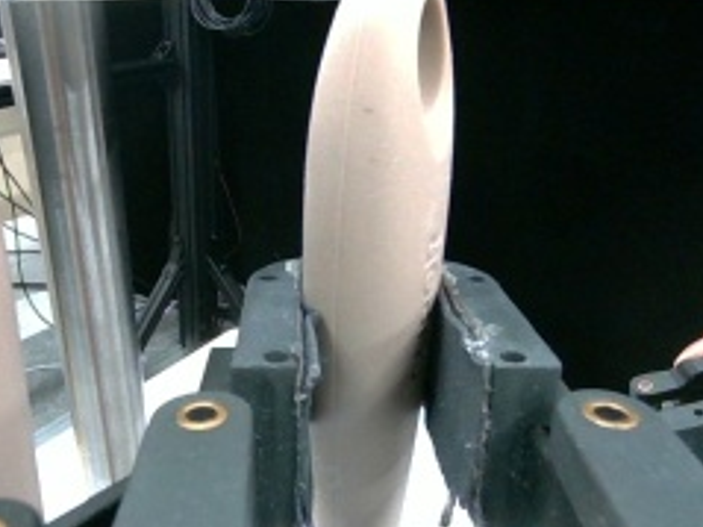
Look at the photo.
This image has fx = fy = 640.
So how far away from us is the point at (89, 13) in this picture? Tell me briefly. Around 110 millimetres.
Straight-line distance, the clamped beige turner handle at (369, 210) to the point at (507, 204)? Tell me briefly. Roughly 1119 millimetres.
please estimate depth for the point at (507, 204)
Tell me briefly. Maybe 1167 millimetres.
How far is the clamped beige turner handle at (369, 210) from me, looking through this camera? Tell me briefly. Looks like 87 millimetres.
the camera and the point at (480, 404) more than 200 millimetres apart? No
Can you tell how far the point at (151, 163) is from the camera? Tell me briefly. About 1456 millimetres from the camera.
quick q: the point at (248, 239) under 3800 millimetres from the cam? Yes
